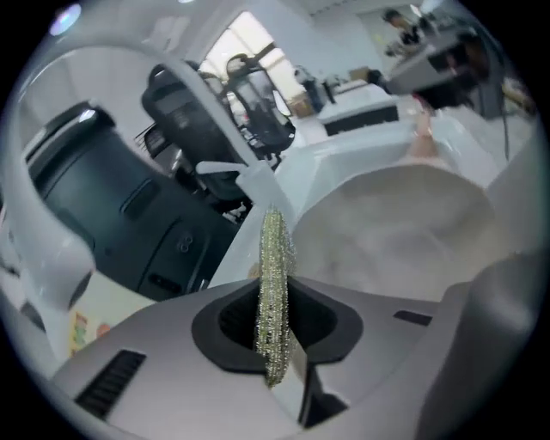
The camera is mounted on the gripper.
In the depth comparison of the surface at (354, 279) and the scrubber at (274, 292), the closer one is the scrubber at (274, 292).
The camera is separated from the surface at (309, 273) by 20.7 cm.
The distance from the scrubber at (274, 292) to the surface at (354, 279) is 17.7 cm.
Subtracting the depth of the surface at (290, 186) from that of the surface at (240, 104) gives 42.6 cm.
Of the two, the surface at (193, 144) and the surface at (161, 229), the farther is the surface at (193, 144).
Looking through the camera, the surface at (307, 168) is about 32.0 cm away.
